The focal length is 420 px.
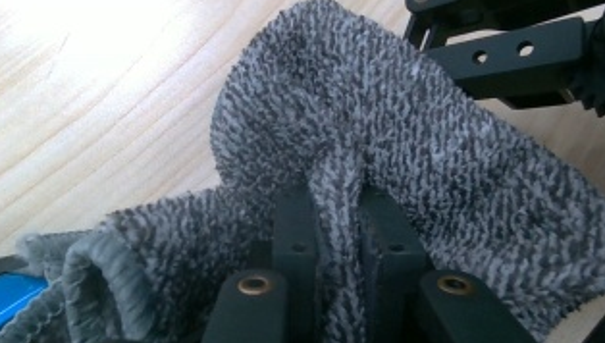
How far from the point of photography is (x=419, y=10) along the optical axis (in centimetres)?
11.9

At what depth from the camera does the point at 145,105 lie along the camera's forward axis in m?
0.170

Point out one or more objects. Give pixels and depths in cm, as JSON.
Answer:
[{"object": "grey knitted cloth", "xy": [422, 145], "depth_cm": 8.9}, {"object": "ribbed hem", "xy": [27, 330], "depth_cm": 8.5}, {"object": "bench", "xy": [27, 87], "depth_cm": 17.3}]

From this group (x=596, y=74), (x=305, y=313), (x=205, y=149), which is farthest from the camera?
(x=205, y=149)

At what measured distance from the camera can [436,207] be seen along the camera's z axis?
88 mm

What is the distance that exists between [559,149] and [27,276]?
0.182 meters

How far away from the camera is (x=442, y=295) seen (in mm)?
64

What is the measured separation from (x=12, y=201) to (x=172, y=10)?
0.106m

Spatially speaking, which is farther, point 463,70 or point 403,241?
point 463,70

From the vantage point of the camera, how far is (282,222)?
0.268ft

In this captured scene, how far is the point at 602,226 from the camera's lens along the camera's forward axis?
2.95 inches

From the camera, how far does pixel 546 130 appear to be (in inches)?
6.56

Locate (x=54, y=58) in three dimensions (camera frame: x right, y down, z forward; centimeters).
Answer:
(-10.8, -4.9, 18.0)

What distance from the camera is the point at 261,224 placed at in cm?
9.9

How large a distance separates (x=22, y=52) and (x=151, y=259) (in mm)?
152

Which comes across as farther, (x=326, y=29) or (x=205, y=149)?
(x=205, y=149)

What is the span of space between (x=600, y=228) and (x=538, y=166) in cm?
1.6

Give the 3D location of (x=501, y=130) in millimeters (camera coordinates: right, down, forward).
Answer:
(41, -8, 87)
